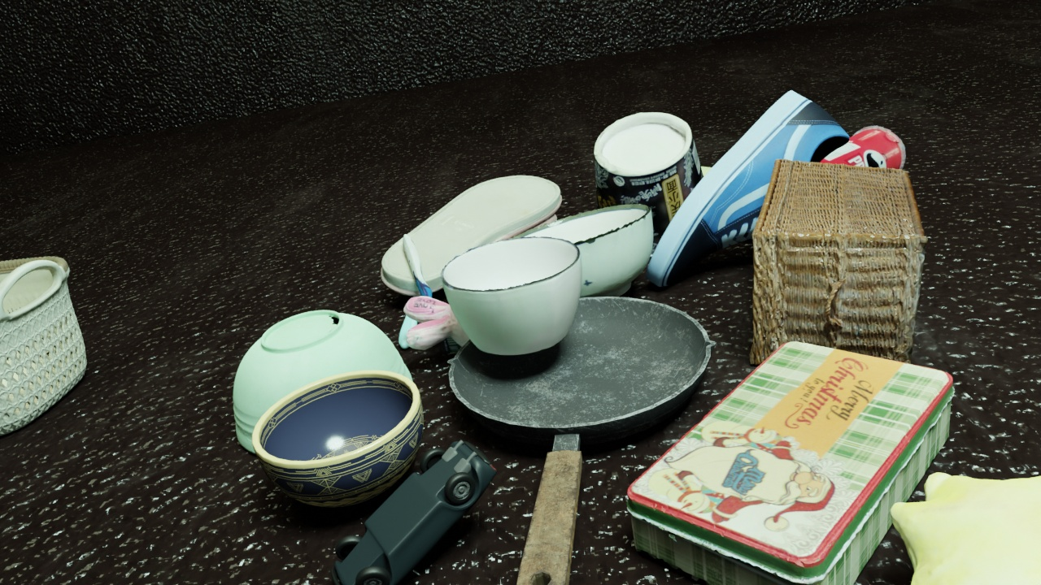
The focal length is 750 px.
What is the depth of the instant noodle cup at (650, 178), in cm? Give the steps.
Edge pixels: (656, 111), (656, 239)
Actual span parallel to the image plane ≈ 14.1 cm
Apparent span = 239 - 111 = 128 px
Distance = focal length * actual span / apparent span = 750 * 14.1 / 128 = 82.6 cm
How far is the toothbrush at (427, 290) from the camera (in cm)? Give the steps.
Edge pixels: (401, 239), (453, 353)
Actual span parallel to the image plane ≈ 12.6 cm
Apparent span = sqrt((453 - 401)^2 + (353 - 239)^2) = 125 px
Distance = focal length * actual span / apparent span = 750 * 12.6 / 125 = 75.6 cm
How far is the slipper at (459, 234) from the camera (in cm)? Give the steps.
Edge pixels: (386, 285), (551, 181)
Actual span parallel to the image plane ≈ 22.9 cm
Apparent span = sqrt((551 - 386)^2 + (285 - 181)^2) = 195 px
Distance = focal length * actual span / apparent span = 750 * 22.9 / 195 = 88.1 cm
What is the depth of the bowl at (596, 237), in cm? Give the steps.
Edge pixels: (521, 236), (653, 236)
Actual span parallel to the image plane ≈ 12.9 cm
Apparent span = 653 - 521 = 132 px
Distance = focal length * actual span / apparent span = 750 * 12.9 / 132 = 73.3 cm
